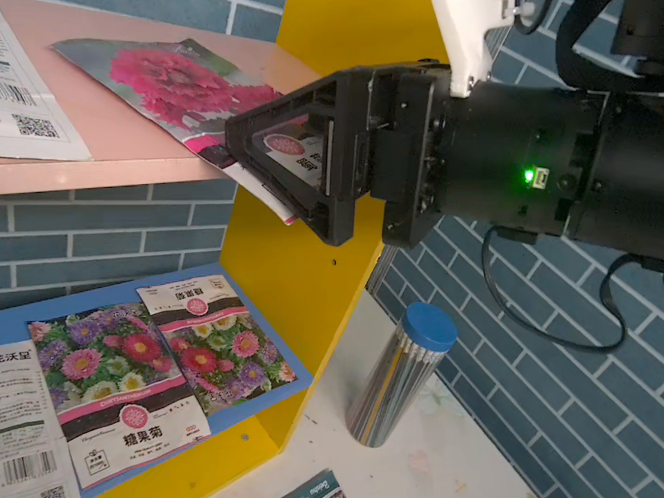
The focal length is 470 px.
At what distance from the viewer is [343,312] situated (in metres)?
0.467

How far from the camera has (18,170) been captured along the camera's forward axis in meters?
0.177

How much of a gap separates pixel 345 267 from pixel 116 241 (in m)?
0.339

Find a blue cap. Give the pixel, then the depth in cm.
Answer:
[429, 327], 56.0 cm

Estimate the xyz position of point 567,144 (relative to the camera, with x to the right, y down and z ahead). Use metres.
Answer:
(0.082, -0.034, 0.169)

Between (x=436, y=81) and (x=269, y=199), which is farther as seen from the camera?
(x=269, y=199)

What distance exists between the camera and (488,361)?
31.60 inches

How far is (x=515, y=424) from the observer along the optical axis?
0.774m

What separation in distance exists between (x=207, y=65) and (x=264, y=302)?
0.285m

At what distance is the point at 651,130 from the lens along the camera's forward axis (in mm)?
158

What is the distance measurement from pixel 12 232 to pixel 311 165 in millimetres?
458

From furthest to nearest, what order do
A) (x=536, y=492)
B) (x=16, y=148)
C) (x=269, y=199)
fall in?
(x=536, y=492)
(x=269, y=199)
(x=16, y=148)

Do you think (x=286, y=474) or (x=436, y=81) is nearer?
(x=436, y=81)

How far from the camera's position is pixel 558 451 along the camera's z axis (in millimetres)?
724

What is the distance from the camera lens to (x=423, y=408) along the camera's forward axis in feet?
2.447

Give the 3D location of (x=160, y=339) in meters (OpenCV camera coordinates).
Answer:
(-0.177, 0.088, 0.466)

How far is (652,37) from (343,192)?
4.39 inches

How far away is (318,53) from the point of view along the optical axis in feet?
1.423
